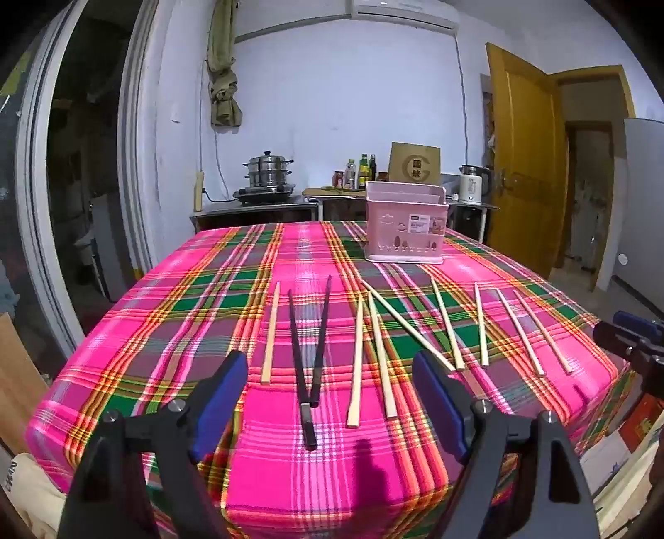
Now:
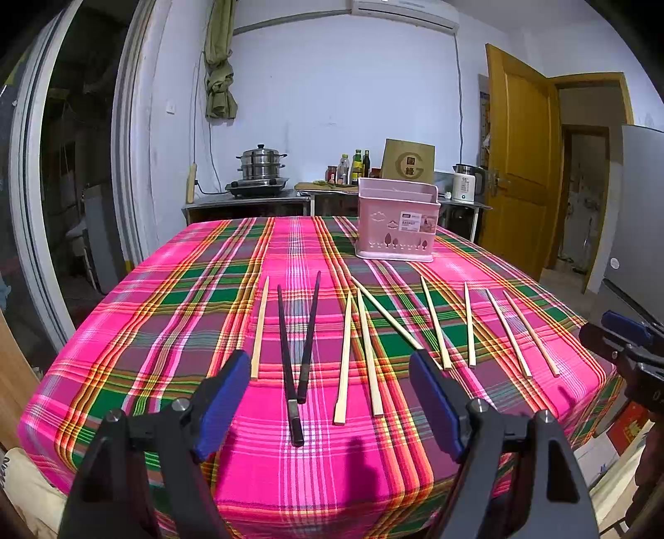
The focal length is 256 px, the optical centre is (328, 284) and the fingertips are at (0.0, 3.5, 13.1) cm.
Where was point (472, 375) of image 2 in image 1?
[484, 375]
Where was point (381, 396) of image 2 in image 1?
[394, 398]
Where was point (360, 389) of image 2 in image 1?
[373, 392]
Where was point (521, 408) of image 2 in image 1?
[535, 407]
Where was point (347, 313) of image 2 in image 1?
[359, 316]
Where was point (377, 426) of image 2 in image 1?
[391, 428]
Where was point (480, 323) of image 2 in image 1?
[492, 323]
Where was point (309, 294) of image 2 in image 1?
[320, 298]
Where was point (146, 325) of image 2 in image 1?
[156, 331]
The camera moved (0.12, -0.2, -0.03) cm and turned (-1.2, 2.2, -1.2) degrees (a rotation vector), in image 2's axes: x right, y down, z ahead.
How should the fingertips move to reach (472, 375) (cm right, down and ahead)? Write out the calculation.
Same point in image 1: (484, 375)
Lens distortion: too large to triangulate
Depth by eye ≈ 19.7 cm
Right of the camera ≈ 13.2 cm
Down from the camera ≈ 8.3 cm
Offset = (right, down, depth) - fingertips = (13.2, 8.3, 19.7) - (0.0, 3.5, 13.1) = (13.2, 4.8, 6.6) cm
Would the fingertips close on that exact spot? no
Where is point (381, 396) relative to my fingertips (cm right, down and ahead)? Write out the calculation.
Same point in image 1: (394, 398)
Lens distortion: small
With the camera's turn undone = (394, 398) rotated by (1.2, -2.2, 1.2) degrees = (381, 392)
Disparity in y = 392 - 396 = -4 px, too small to triangulate
Depth by eye ≈ 18.4 cm
Right of the camera ≈ 4.2 cm
Down from the camera ≈ 8.8 cm
Offset = (right, down, depth) - fingertips = (4.2, 8.8, 18.4) - (0.0, 3.5, 13.1) = (4.2, 5.3, 5.3) cm
Would the fingertips close on that exact spot? no
